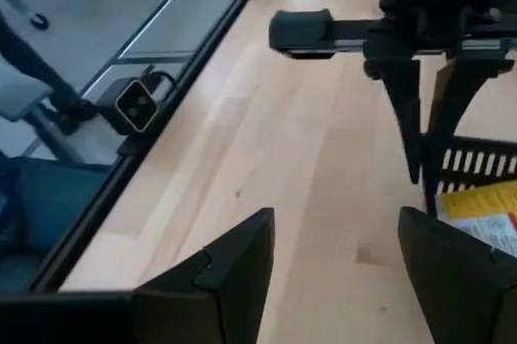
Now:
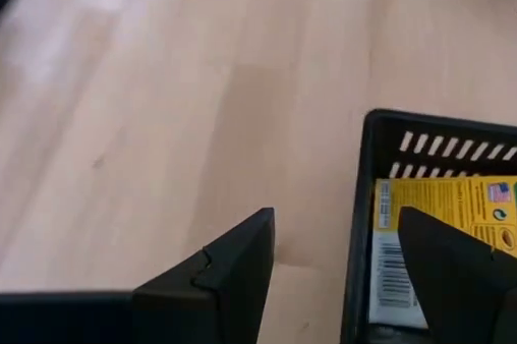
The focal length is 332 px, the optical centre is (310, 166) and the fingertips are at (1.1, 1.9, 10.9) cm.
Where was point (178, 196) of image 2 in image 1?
[290, 216]
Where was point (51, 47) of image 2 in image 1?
[209, 120]
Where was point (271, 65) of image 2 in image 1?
[355, 127]
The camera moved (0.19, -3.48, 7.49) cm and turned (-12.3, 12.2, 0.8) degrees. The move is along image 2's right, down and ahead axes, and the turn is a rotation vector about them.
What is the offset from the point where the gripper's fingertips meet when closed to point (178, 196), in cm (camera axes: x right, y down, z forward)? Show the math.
In image 1: (290, 216)
Lens distortion: small
Without the rotation = (290, 216) rotated by (12.3, -12.2, -0.8) degrees = (218, 145)
Disparity in y = 145 - 196 = -51 px
Pixels from centre = 145 - 166 = -21 px
Depth = (focal length * move down - pixels from centre * move ahead) / disparity = (332 * (-3.48) - (-21) * 7.49) / (-51) = (-1155.36 - (-157.29)) / (-51) = -998.07 / (-51) = 19.6 cm
Right of the camera = (x - centre x) * depth / focal length = (178 - 310) * 19.6 / 332 = -7.8 cm
Down from the camera = (y - centre y) * depth / focal length = (196 - 166) * 19.6 / 332 = 1.8 cm
From the fingertips = (right, down, depth) - fingertips = (-7.8, 1.8, 19.6) - (1.1, 1.9, 10.9) = (-8.9, -0.1, 8.7) cm
Would closing now pinch that exact spot? no
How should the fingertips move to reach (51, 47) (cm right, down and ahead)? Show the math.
In image 1: (209, 120)
Lens distortion: small
Without the rotation = (209, 120) rotated by (12.3, -12.2, -0.8) degrees = (115, 37)
Disparity in x = 115 - 51 = 64 px
Pixels from centre = 115 - 310 = -195 px
Depth = (focal length * move right - pixels from centre * move ahead) / disparity = (332 * 0.19 - (-195) * 7.49) / 64 = (63.08 - (-1460.55)) / 64 = 1523.63 / 64 = 23.8 cm
Right of the camera: about -18.8 cm
Down from the camera: about -8.6 cm
From the fingertips = (right, down, depth) - fingertips = (-18.8, -8.6, 23.8) - (1.1, 1.9, 10.9) = (-19.9, -10.5, 12.9) cm
Would closing now pinch that exact spot? no
